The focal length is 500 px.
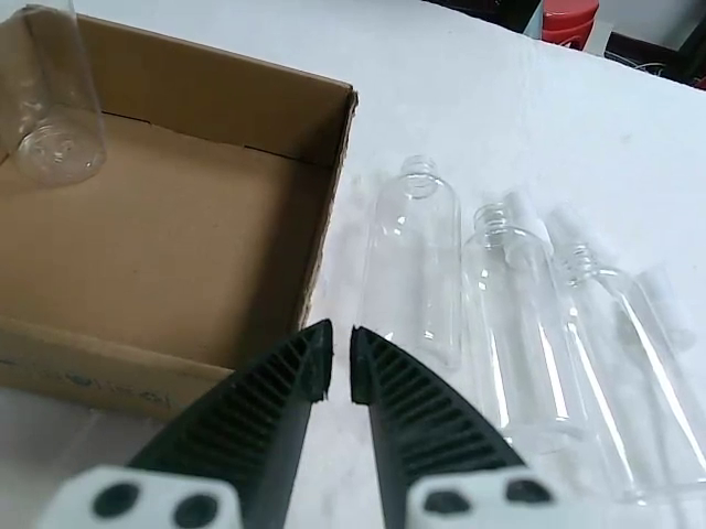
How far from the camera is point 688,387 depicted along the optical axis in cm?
23.0

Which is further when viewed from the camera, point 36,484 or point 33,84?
point 33,84

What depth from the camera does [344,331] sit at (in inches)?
8.54

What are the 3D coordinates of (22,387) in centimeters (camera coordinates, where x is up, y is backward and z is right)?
(-4.7, -18.1, -11.7)

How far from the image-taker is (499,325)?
0.23m

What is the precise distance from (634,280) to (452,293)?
0.330 feet

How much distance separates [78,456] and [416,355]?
0.13 metres

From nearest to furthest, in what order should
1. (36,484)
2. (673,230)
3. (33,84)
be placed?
1. (36,484)
2. (33,84)
3. (673,230)

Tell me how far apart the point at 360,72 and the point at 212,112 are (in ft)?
0.40

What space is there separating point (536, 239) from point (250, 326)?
15.2cm

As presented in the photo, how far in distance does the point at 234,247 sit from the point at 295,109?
7.2cm

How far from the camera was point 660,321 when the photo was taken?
0.24m

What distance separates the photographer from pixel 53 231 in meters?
0.22

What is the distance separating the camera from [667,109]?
358 mm

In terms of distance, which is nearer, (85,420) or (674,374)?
(85,420)

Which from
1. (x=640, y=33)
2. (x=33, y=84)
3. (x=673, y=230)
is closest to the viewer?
(x=33, y=84)

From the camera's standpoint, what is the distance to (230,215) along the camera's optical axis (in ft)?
0.78

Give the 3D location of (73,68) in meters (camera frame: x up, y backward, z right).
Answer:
(0.086, -0.229, -0.125)

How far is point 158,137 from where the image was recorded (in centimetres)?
25.9

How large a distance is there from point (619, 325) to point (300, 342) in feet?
0.60

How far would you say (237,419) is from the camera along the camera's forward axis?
0.315ft

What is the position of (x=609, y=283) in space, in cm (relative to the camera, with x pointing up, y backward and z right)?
(-1.3, -25.4, 13.2)
